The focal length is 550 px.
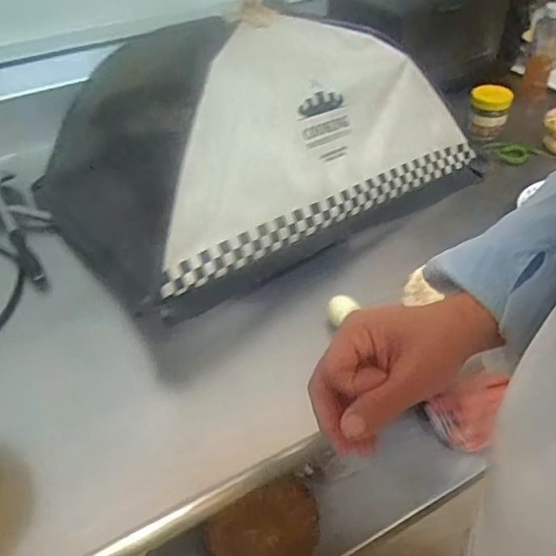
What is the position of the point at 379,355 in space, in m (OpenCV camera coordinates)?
(0.064, 0.048, 0.338)

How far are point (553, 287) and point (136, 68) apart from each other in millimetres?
729

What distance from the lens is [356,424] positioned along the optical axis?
32.7 centimetres

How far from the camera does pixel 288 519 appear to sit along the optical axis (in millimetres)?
1138

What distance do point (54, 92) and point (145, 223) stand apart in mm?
344

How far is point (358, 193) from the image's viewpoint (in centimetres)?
82.1

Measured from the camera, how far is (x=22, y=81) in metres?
0.930

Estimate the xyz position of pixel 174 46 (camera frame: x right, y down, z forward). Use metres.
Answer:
(-0.155, -0.347, 0.843)

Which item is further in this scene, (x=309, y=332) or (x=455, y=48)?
(x=455, y=48)

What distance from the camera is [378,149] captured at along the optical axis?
852mm

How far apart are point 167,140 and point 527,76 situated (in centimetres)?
80.6

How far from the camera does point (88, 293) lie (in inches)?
32.32

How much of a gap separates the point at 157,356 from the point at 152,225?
0.206m

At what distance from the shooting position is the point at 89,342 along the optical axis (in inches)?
29.78

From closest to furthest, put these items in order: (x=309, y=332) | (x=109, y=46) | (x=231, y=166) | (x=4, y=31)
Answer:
(x=231, y=166) → (x=309, y=332) → (x=4, y=31) → (x=109, y=46)

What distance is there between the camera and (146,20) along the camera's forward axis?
3.398 feet

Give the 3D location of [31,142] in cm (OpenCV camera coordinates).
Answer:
(-44.7, -24.5, 101.2)

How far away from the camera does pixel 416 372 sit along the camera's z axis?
0.330 metres

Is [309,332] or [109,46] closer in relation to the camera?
[309,332]

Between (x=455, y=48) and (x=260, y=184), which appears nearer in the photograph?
(x=260, y=184)

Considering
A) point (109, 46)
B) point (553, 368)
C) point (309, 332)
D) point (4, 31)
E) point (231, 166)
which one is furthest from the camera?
point (109, 46)

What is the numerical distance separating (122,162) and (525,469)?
68.1 cm

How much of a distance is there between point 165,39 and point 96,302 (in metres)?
0.402
